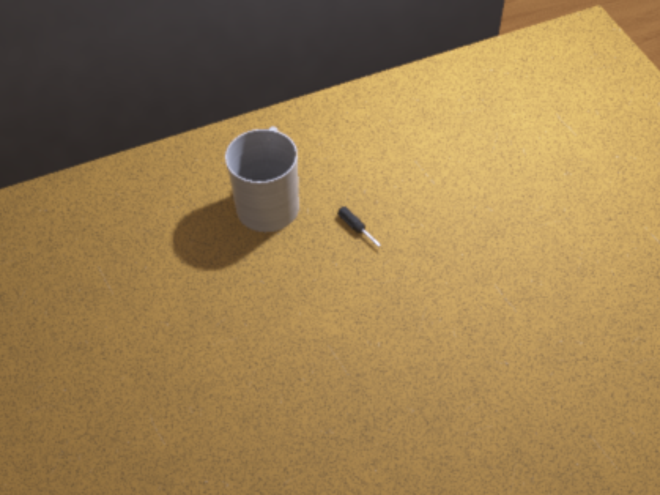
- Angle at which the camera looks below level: 53 degrees
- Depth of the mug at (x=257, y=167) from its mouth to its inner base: 4 in
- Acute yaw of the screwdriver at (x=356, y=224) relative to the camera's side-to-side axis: 51 degrees
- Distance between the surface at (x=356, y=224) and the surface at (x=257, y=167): 6 in
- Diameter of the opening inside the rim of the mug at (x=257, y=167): 3 in
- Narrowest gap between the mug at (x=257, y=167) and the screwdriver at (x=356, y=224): 2 in
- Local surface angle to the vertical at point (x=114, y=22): 0 degrees
